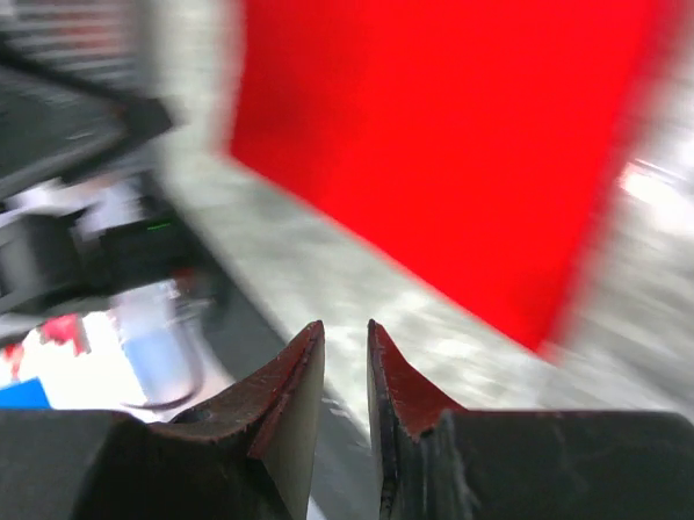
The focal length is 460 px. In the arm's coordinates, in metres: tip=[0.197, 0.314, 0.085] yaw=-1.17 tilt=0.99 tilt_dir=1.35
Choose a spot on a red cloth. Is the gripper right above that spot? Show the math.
Red cloth: at (456, 130)
Going straight down, the gripper lands at: (475, 284)
Offset right in the picture ≈ -0.014 m
Offset up in the picture ≈ 0.060 m
Picture right, in the arm's axes = (cos(yaw), sin(yaw)) = (cos(-1.17), sin(-1.17)) = (0.390, -0.921)
Picture up, in the arm's axes = (-sin(yaw), cos(yaw)) = (0.921, 0.390)
Move = offset right · picture right + offset up · picture up = -0.014 · (0.390, -0.921) + 0.060 · (0.921, 0.390) = (0.050, 0.036) m
Goal = tip + move = (0.197, 0.314) + (0.050, 0.036) = (0.247, 0.350) m
Length of the move = √(0.050² + 0.036²) = 0.062 m
Lined up (within 0.02 m)? 0.062 ≥ 0.02, so no
